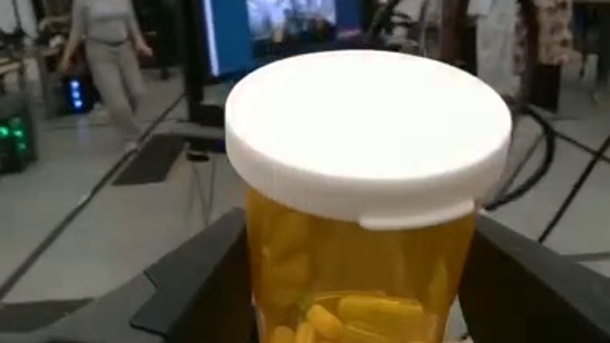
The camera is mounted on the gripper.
What distance separates the spot at pixel (59, 269) from the camera?
Answer: Estimated at 2.60 metres.
Now find how far the spot at pixel (42, 324) is from the orange pill bottle seen at (364, 231).
Answer: About 2.45 metres apart.
Let me know the depth of the orange pill bottle seen at (364, 231).
Answer: Estimated at 0.07 metres.
Camera-to-spot at pixel (86, 213) range?
Answer: I'd say 3.23 metres.
Roughly how far is the spot at pixel (94, 250) from the spot at pixel (59, 269) in the actual scene?
Answer: 0.22 metres or so.
What is the true 3D distance from the spot at pixel (86, 213) to the spot at pixel (355, 11)?
Answer: I get 2.41 metres.
